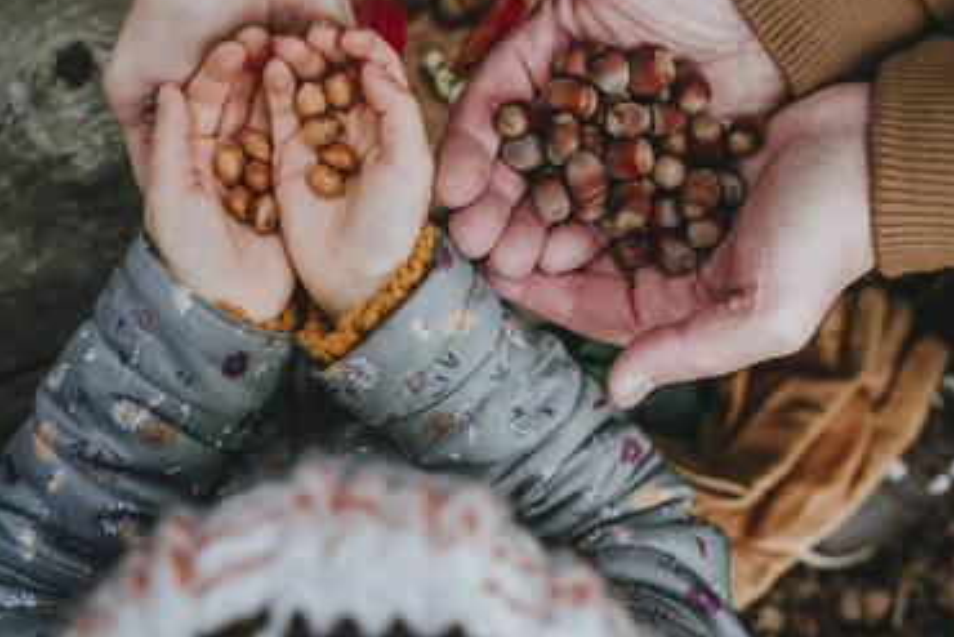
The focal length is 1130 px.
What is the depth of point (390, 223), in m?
0.355
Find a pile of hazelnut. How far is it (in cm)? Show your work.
Pixel: (630, 153)
Edge pixels: (516, 101), (730, 217)
Size in pixels = √((730 - 516)² + (217 - 101)²) = 243 px
Physical size ≈ 9.3 cm
Depth = focal length · physical size / size in pixels = 1130 · 9.3 / 243 = 43.2 cm
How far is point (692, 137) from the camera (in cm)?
44.7
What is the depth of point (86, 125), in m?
0.486
